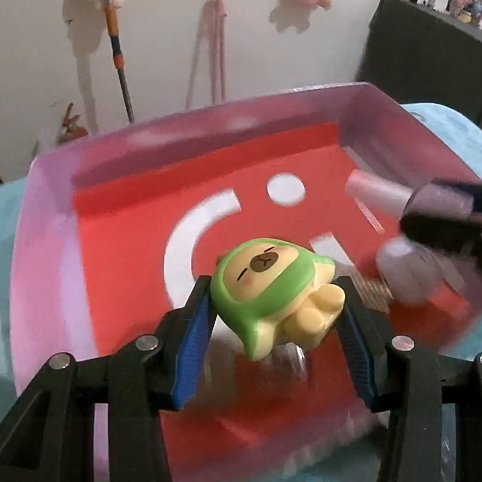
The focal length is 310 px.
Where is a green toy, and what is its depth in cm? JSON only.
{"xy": [271, 291], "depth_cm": 9.2}
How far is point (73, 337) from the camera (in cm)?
15.3
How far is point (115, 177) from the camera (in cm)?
22.4
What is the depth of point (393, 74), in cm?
123.7
